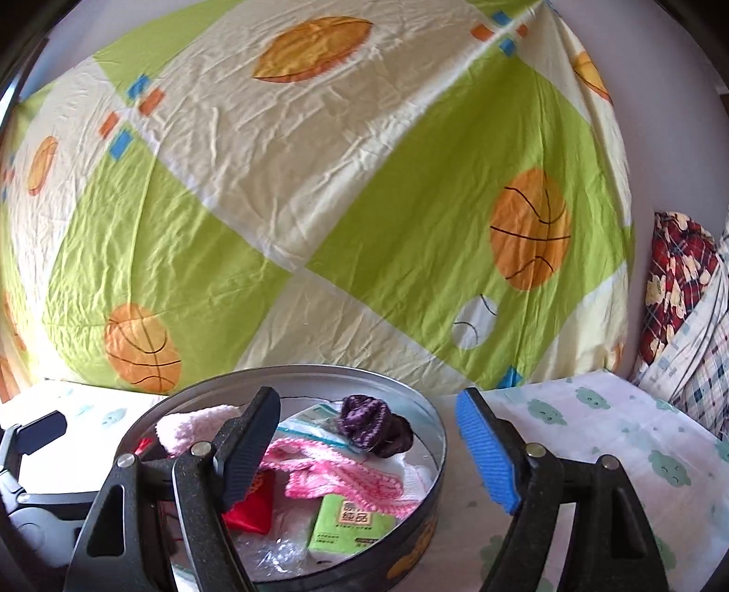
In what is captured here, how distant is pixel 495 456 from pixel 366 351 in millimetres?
282

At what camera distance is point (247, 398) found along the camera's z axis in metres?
0.305

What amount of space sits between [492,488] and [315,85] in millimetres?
375

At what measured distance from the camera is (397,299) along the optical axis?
34.0 cm

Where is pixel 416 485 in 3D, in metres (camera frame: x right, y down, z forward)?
(0.035, 0.127, 0.159)

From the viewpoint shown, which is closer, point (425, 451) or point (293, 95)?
point (425, 451)

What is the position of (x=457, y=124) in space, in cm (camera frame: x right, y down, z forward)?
(11.1, -21.0, 28.6)

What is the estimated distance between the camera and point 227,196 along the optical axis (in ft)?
0.903

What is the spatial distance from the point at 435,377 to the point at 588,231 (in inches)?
12.25

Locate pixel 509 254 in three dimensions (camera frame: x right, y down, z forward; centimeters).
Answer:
(18.3, -5.5, 32.5)

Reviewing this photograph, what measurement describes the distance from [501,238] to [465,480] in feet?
0.909

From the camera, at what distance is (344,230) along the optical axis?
1.000 feet

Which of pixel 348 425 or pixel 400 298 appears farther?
pixel 400 298

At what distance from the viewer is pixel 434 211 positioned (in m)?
0.321

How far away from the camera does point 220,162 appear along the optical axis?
0.267 m

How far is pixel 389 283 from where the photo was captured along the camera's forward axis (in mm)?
336

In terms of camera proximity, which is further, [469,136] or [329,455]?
[469,136]

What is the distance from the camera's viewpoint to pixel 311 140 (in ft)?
0.906

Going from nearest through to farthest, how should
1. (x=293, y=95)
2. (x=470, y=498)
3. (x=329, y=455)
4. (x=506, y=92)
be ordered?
1. (x=329, y=455)
2. (x=470, y=498)
3. (x=293, y=95)
4. (x=506, y=92)

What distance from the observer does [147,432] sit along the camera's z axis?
0.184 m

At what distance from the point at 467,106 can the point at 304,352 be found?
14.72 inches

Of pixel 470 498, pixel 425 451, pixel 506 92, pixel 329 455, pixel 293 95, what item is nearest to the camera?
pixel 329 455

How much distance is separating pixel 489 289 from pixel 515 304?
0.147 ft
